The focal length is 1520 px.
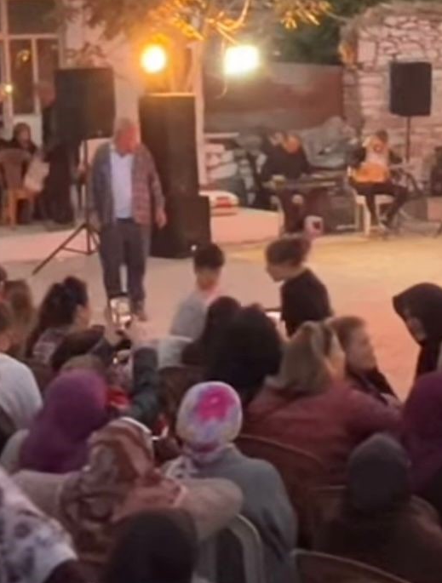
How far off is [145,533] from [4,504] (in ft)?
1.63

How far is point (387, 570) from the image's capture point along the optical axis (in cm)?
376

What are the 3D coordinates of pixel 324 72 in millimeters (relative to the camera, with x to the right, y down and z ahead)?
(1631, -3467, 23979)

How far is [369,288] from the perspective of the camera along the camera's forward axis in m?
13.0

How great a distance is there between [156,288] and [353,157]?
7.55 m

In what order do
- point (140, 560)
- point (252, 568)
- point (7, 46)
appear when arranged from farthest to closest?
point (7, 46)
point (252, 568)
point (140, 560)

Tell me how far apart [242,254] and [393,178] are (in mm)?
2853

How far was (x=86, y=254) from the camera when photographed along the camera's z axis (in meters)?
14.8

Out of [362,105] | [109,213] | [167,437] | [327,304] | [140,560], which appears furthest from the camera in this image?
[362,105]

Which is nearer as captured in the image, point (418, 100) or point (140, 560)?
point (140, 560)

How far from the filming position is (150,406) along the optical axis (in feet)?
19.1

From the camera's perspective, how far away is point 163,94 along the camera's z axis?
1520 cm

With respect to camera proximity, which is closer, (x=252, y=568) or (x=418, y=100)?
(x=252, y=568)

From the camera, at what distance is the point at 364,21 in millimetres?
22249

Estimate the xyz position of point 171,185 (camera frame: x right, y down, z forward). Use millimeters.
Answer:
(-477, -1027, 14718)

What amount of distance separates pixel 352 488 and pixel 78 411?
78cm

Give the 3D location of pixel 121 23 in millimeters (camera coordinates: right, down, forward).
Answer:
(-1188, -3183, 18005)

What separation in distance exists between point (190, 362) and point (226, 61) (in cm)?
1410

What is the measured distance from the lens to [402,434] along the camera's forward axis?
4840 millimetres

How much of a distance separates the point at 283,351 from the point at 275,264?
210cm

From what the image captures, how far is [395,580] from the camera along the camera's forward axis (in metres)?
3.56

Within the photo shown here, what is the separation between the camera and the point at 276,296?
12.5 metres
